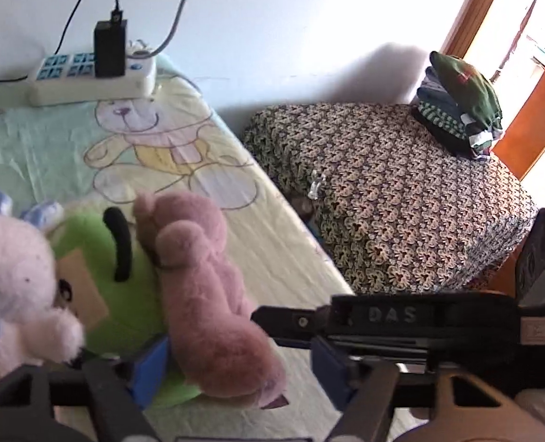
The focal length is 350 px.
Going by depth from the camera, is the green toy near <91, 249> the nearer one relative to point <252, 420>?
Yes.
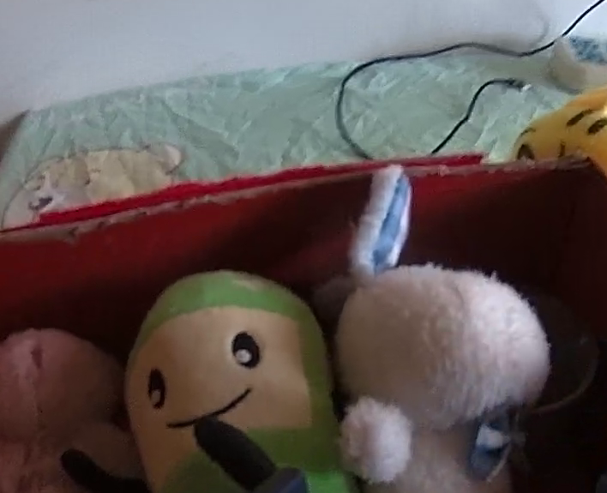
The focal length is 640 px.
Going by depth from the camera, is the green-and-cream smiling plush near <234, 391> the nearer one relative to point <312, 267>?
Yes.
